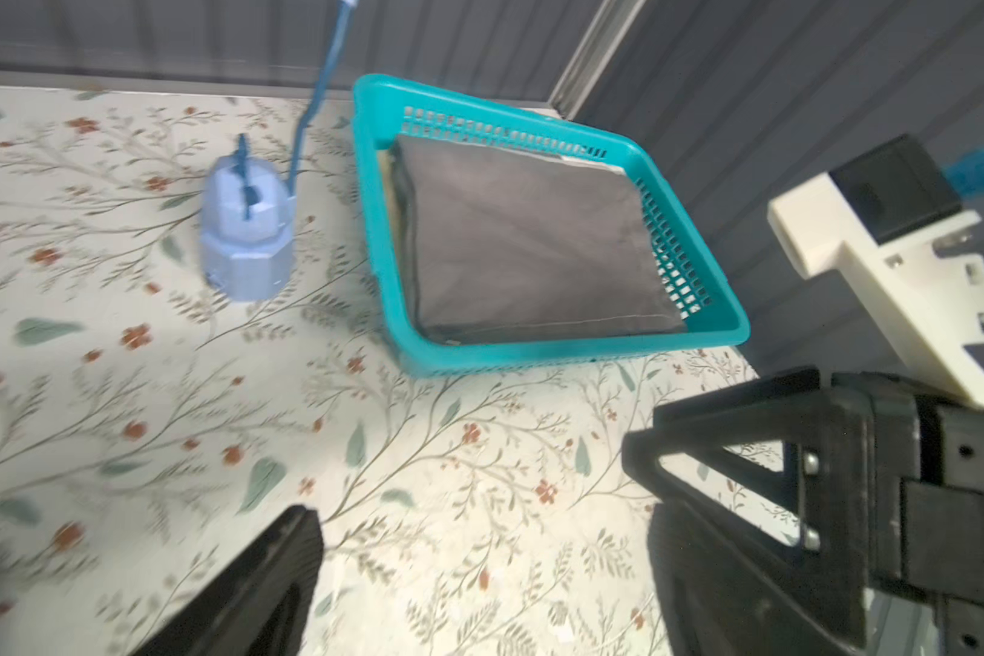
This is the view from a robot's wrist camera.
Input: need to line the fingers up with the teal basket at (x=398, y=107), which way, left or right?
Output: left
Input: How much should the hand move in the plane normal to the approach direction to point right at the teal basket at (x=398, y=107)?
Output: left 7.4 centimetres; up 6.0 centimetres
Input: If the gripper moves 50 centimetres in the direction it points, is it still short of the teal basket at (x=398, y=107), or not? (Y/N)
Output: N
